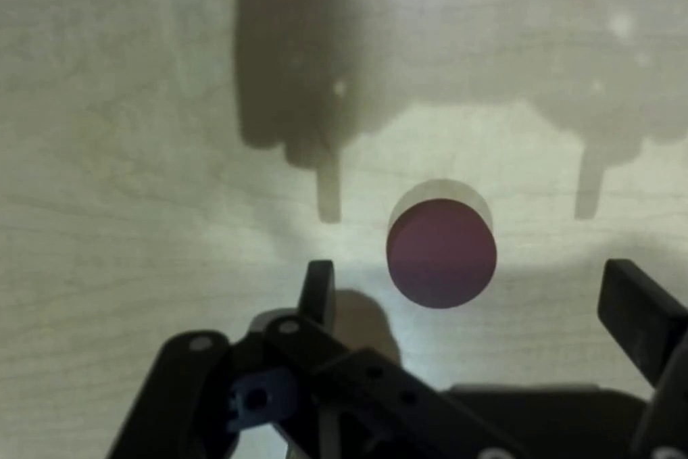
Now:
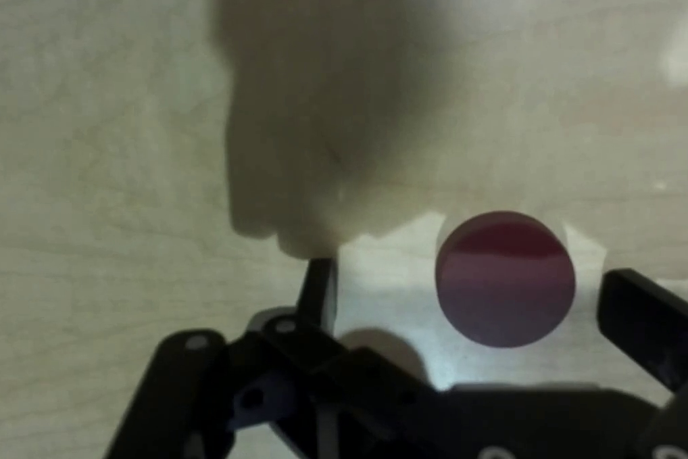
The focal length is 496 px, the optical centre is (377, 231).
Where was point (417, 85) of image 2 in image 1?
[399, 90]
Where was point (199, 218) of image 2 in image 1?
[202, 189]
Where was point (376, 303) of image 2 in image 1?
[351, 269]
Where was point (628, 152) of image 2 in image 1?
[560, 157]
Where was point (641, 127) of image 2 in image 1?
[571, 138]
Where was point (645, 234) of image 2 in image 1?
[568, 223]
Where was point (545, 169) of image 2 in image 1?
[496, 166]
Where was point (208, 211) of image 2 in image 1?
[210, 183]
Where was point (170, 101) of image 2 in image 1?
[182, 84]
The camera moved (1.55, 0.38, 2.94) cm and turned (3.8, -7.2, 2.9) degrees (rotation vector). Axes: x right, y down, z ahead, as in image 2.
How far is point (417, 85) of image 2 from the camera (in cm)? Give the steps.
Same point in image 1: (399, 90)
Lens distortion: small
Without the rotation = (399, 90) rotated by (-3.8, 7.2, -2.9) degrees = (455, 121)
Parallax in x = 455 - 417 = 38 px
Pixels from centre = 455 - 377 = 78 px
Depth = (focal length * move right - pixels from centre * move ahead) / parallax = (496 * 1.55 - 78 * 2.94) / 38 = (768.8 - 229.32) / 38 = 539.48 / 38 = 14.2 cm
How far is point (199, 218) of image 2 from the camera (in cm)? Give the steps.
Same point in image 1: (202, 189)
Lens distortion: small
Without the rotation = (202, 189) rotated by (-3.8, 7.2, -2.9) degrees = (269, 230)
Parallax in x = 269 - 199 = 70 px
Pixels from centre = 269 - 377 = -108 px
Depth = (focal length * move right - pixels from centre * move ahead) / parallax = (496 * 1.55 - (-108) * 2.94) / 70 = (768.8 - (-317.52)) / 70 = 1086.32 / 70 = 15.5 cm
